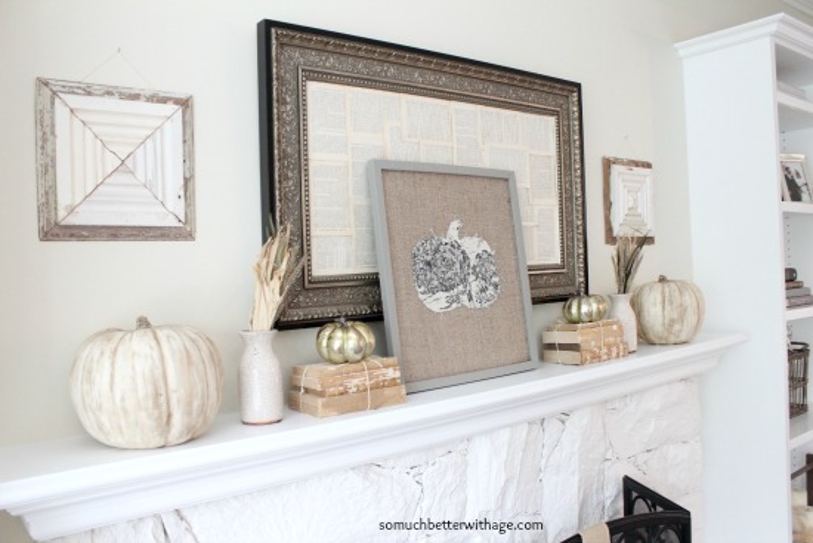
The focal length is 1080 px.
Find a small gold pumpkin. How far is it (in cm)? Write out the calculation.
Position in the image: (345, 342)
Opposite edges: (317, 342), (374, 341)
Size in the image = sqrt((374 - 317)^2 + (342 - 341)^2) = 57 px
Actual size ≈ 11.2 cm
Distance = focal length * actual size / size in the image = 1080 * 11.2 / 57 = 212.2 cm
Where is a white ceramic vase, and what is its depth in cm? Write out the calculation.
Position in the image: (260, 379)
Opposite edges: (257, 332), (262, 423)
Size in the image = sqrt((262 - 257)^2 + (423 - 332)^2) = 91 px
Actual size ≈ 17.0 cm
Distance = focal length * actual size / size in the image = 1080 * 17.0 / 91 = 201.8 cm
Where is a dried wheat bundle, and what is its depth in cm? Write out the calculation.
Position in the image: (274, 278)
Opposite edges: (260, 329), (287, 225)
Size in the image = sqrt((287 - 260)^2 + (329 - 225)^2) = 107 px
Actual size ≈ 20.1 cm
Distance = focal length * actual size / size in the image = 1080 * 20.1 / 107 = 202.9 cm
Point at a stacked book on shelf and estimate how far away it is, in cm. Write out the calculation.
Position in the image: (584, 342)
Opposite edges: (543, 345), (624, 341)
Size in the image = sqrt((624 - 543)^2 + (345 - 341)^2) = 81 px
Actual size ≈ 19.7 cm
Distance = focal length * actual size / size in the image = 1080 * 19.7 / 81 = 262.7 cm
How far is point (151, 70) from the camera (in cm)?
203.1
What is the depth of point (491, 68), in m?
2.58
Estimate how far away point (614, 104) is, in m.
3.07
